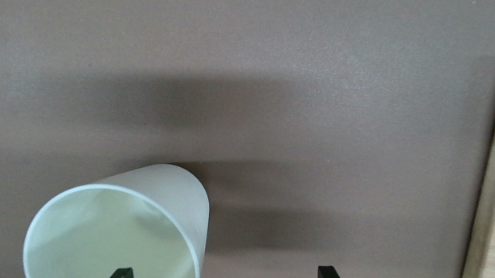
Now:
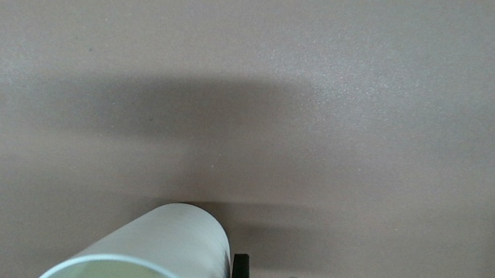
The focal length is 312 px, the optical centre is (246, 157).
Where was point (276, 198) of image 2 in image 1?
[257, 187]
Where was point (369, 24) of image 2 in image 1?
[330, 34]
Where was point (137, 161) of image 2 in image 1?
[135, 160]
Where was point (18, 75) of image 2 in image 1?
[28, 89]
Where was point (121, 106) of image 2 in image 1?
[119, 113]
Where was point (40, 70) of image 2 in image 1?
[46, 84]
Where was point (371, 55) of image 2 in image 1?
[333, 61]
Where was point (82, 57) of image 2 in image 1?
[82, 71]
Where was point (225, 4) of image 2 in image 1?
[205, 21]
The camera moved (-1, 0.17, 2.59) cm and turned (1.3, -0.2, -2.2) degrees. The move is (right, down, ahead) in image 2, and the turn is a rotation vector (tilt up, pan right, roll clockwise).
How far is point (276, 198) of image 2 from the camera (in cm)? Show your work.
Match in image 1: (257, 187)
Lens distortion: small
With the camera's turn undone = (257, 187) rotated by (-1.3, 0.2, 2.2) degrees = (257, 195)
Disparity in x = 257 - 276 = -19 px
Pixels from centre = 257 - 246 = 11 px
Depth = (focal length * move right - pixels from centre * move ahead) / disparity = (312 * (-1) - 11 * 2.59) / (-19) = (-312 - 28.49) / (-19) = -340.49 / (-19) = 17.9 cm
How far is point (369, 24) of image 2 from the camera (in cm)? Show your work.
Match in image 1: (330, 34)
Lens distortion: small
With the camera's turn undone = (330, 34) rotated by (-1.3, 0.2, 2.2) degrees = (335, 45)
Disparity in x = 335 - 369 = -34 px
Pixels from centre = 335 - 246 = 89 px
Depth = (focal length * move right - pixels from centre * move ahead) / disparity = (312 * (-1) - 89 * 2.59) / (-34) = (-312 - 230.51) / (-34) = -542.51 / (-34) = 16.0 cm
